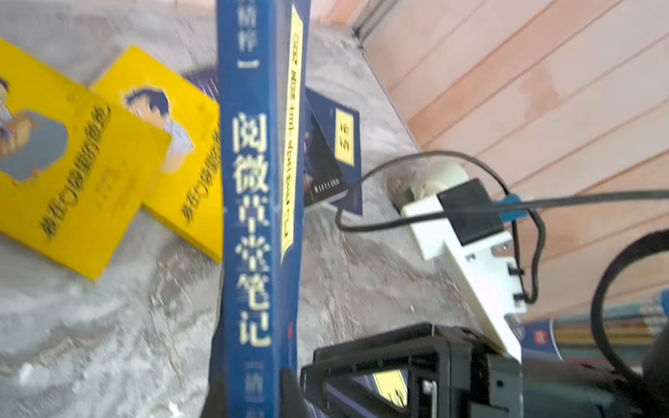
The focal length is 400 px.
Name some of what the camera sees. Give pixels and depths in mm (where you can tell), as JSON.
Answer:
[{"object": "table", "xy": [4, 352], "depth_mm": 258}, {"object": "navy book", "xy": [251, 143]}]

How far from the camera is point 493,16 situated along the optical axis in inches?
26.01

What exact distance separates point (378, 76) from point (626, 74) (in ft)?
1.196

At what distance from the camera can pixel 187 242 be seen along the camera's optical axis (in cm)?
38.4

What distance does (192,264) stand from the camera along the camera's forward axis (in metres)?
0.379

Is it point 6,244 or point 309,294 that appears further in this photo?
point 309,294

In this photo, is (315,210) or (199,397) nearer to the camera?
(199,397)

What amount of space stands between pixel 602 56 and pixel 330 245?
446 millimetres

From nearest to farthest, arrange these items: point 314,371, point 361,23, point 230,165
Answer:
1. point 230,165
2. point 314,371
3. point 361,23

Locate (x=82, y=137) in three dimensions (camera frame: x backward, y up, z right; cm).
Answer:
(-32.5, 6.1, -23.4)

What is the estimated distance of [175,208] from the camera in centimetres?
37.5

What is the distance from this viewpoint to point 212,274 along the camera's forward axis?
15.29 inches

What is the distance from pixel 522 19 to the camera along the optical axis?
2.104ft

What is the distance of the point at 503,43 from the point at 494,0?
0.208 feet

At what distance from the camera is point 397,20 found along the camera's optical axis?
2.457 feet

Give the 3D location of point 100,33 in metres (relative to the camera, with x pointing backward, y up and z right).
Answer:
(-0.406, 0.194, -0.275)

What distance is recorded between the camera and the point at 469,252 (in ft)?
0.749

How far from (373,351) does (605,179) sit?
0.555 meters
